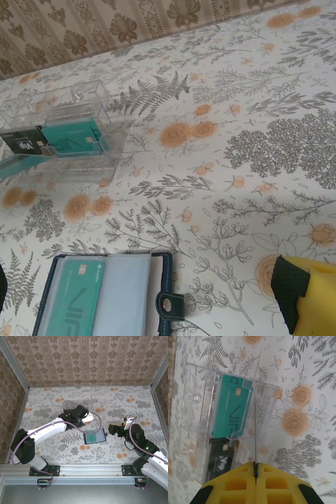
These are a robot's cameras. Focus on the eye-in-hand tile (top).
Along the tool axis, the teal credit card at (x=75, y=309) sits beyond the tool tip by 12.7 cm.
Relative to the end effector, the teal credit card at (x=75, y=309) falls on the left.
